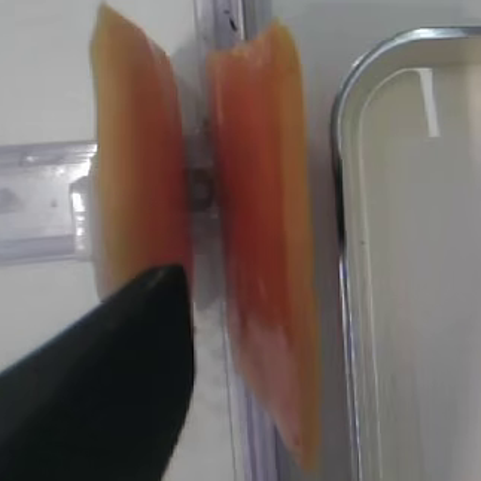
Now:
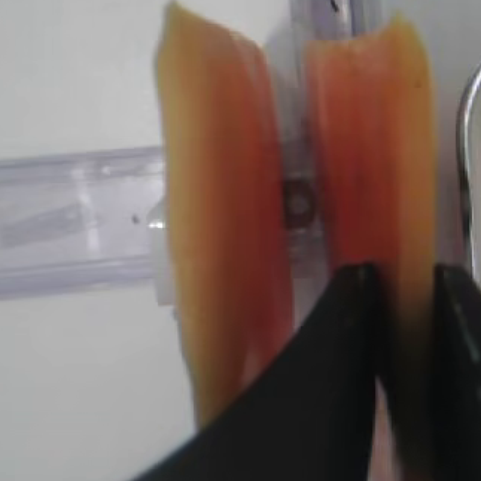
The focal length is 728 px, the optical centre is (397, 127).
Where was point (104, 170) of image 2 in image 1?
[28, 158]
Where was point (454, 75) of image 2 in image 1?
[333, 85]
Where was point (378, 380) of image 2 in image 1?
moved
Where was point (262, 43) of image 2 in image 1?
[170, 53]
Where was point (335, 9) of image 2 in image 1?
[234, 28]
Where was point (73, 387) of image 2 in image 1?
out of view
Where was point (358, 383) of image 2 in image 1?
on the gripper
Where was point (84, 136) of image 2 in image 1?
[9, 130]
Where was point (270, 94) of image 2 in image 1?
[176, 96]
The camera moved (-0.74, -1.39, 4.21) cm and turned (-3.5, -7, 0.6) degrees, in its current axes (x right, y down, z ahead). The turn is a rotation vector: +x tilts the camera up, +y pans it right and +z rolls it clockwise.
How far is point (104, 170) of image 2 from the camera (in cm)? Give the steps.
Same point in image 1: (28, 158)
Lens distortion: small
Without the rotation = (28, 158) rotated by (3.5, 7, -0.6) degrees = (134, 116)
Parallax in y = 116 − 170 = -54 px
Pixels from centre = 116 − 127 = -11 px
Depth = (focal length × move down − pixels from centre × move ahead) / parallax = (728 × (-1.39) − (-11) × 4.21) / (-54) = (-1011.92 − (-46.31)) / (-54) = -965.61 / (-54) = 17.9 cm
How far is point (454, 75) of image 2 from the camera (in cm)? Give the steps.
Same point in image 1: (333, 85)
Lens distortion: small
Without the rotation = (333, 85) rotated by (3.5, 7, -0.6) degrees = (421, 41)
Parallax in y = 41 − 75 = -34 px
Pixels from centre = 41 − 127 = -86 px
Depth = (focal length × move down − pixels from centre × move ahead) / parallax = (728 × (-1.39) − (-86) × 4.21) / (-34) = (-1011.92 − (-362.06)) / (-34) = -649.86 / (-34) = 19.1 cm
